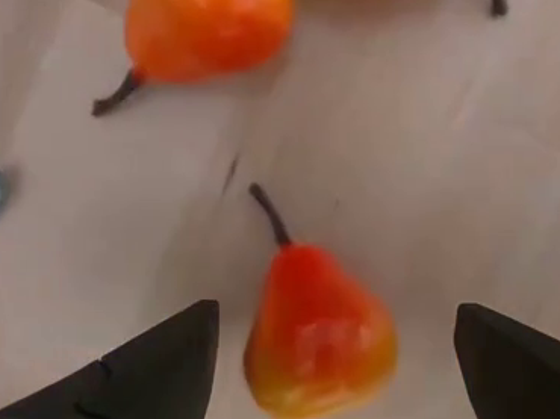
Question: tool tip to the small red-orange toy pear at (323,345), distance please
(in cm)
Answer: 2.0 centimeters

